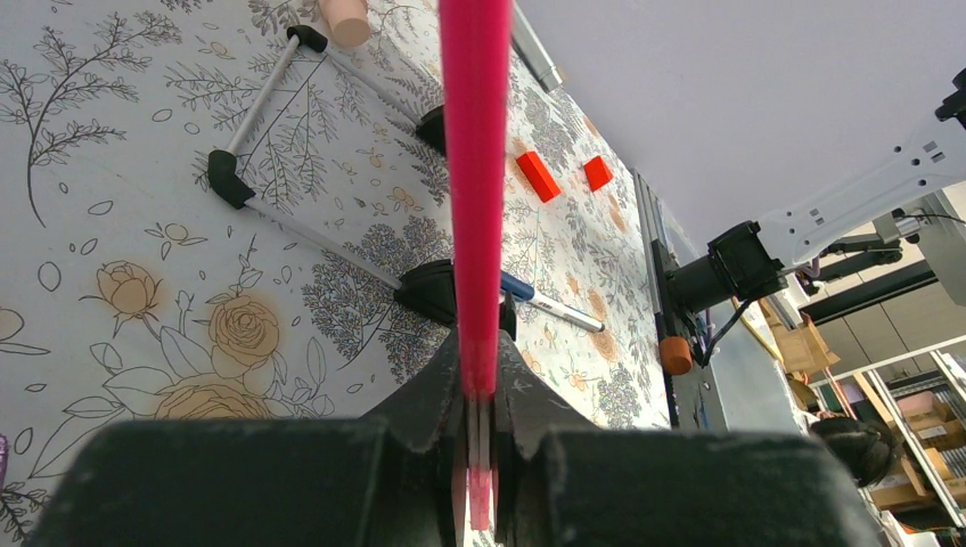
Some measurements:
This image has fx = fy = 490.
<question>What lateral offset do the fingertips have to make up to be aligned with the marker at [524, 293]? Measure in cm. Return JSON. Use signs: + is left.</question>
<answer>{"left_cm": -2.9}</answer>
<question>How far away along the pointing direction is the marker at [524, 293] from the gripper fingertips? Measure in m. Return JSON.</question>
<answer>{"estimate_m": 0.128}</answer>
